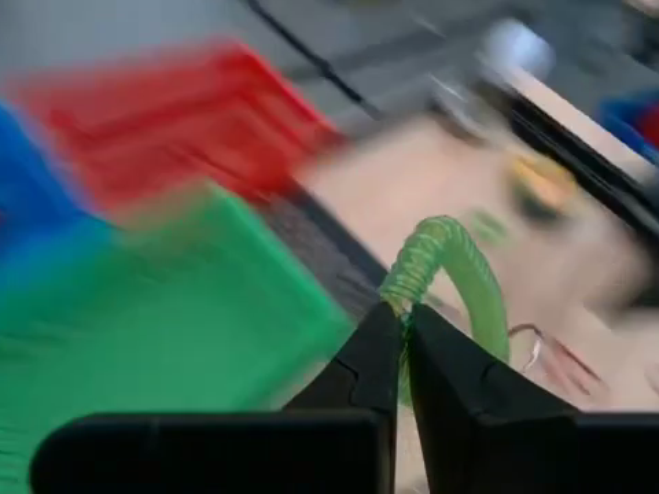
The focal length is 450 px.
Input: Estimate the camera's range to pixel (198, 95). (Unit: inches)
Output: 13.1 in
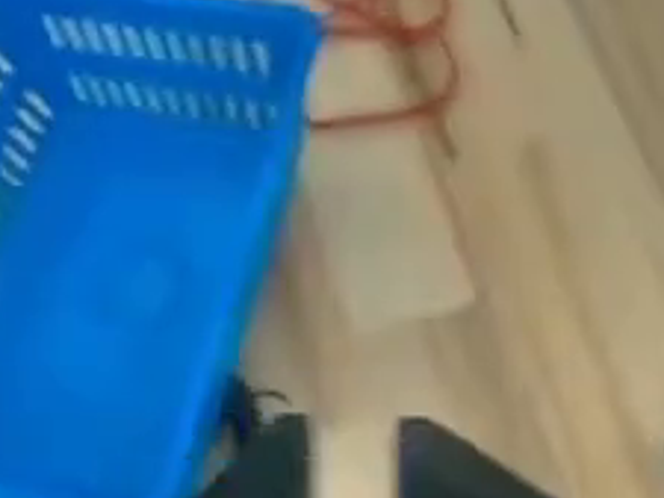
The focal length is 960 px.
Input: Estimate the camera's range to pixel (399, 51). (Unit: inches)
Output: 13.7 in
